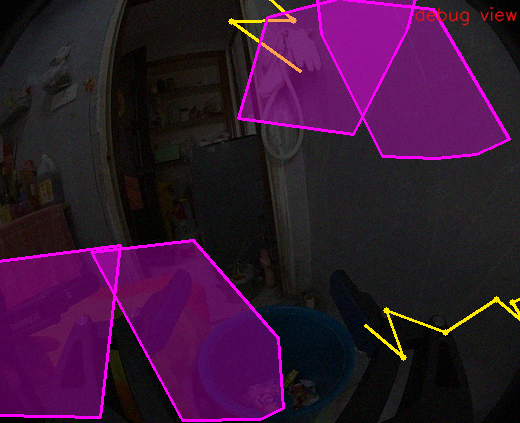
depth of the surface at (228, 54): About 160.6cm.
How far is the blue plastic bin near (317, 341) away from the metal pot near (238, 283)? My estimate is 69.3cm.
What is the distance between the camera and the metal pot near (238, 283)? That's 100.8cm.
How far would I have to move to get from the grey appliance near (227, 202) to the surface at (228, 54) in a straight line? ~171.4cm
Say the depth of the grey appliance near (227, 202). Looks like 117.0cm.
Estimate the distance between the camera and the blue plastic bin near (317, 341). The camera is 35.7cm from the blue plastic bin near (317, 341).
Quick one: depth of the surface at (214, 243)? Close to 119.3cm.
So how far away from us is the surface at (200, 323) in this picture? Somewhere near 33.5cm.
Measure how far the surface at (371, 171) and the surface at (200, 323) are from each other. The distance is about 55.7cm.
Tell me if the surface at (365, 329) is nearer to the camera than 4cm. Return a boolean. False
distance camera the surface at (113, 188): The camera is 65.6cm from the surface at (113, 188).
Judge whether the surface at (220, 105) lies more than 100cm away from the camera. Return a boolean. True
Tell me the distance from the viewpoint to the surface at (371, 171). About 47.9cm from the camera.
